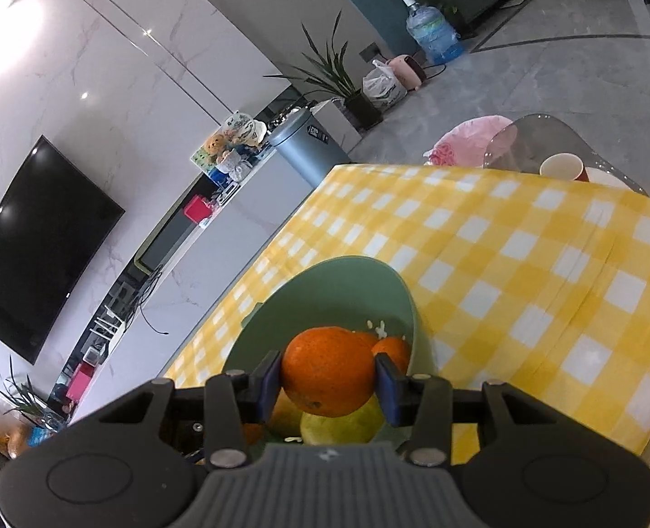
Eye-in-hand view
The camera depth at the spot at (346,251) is 17.7 inches.
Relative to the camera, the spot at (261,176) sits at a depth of 68.4 inches.
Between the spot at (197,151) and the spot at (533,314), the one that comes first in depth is the spot at (533,314).
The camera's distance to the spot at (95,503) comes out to 1.5 inches.
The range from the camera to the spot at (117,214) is 64.2 inches.
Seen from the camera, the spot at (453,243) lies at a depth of 12.8 inches.
